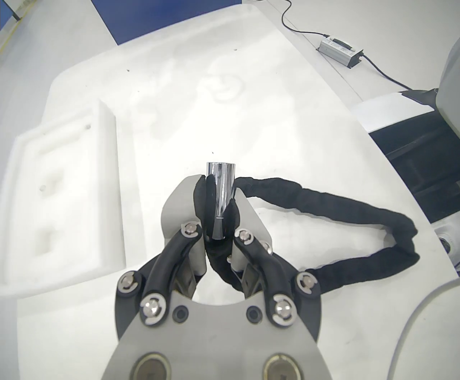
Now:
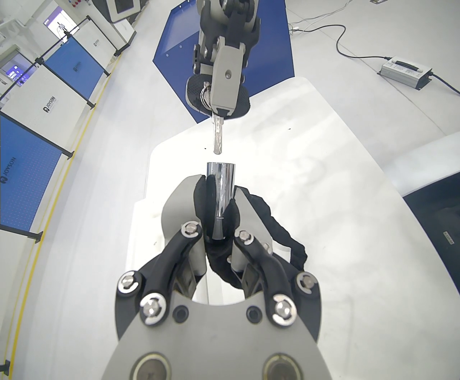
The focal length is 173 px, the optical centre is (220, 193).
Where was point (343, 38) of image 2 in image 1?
[288, 12]
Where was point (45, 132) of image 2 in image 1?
out of view
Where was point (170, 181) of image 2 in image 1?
[75, 113]
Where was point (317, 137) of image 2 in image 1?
[266, 58]
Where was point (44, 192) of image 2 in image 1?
out of view
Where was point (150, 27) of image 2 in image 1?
out of view
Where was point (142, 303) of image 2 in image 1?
on the gripper
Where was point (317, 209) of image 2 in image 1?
[266, 131]
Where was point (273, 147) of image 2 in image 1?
[215, 68]
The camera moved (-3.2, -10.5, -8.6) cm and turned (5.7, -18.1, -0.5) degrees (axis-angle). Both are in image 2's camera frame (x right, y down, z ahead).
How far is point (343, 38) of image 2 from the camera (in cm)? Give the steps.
Match in image 1: (288, 12)
Lens distortion: too large to triangulate
Estimated depth ≈ 136.0 cm
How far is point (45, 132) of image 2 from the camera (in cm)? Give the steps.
Match in image 1: out of view, so can't triangulate
Estimated depth ≈ 260.5 cm
